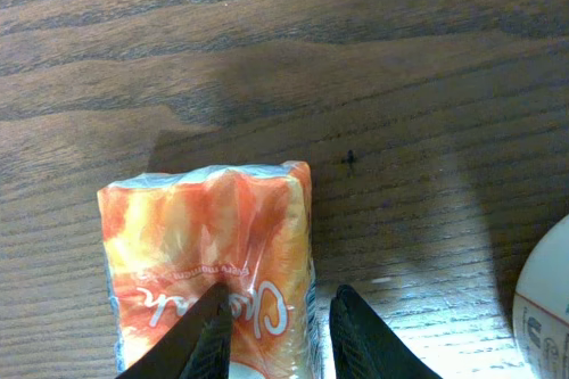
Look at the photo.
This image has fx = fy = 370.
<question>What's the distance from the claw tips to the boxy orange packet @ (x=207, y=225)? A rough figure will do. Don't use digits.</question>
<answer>three centimetres</answer>
